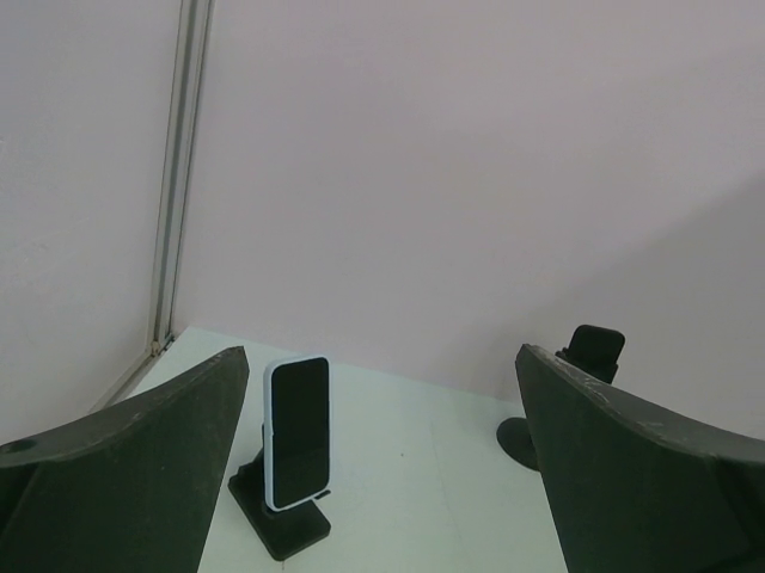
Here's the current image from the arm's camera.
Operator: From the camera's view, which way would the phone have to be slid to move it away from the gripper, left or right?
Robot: left
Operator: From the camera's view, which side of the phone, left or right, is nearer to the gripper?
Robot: right
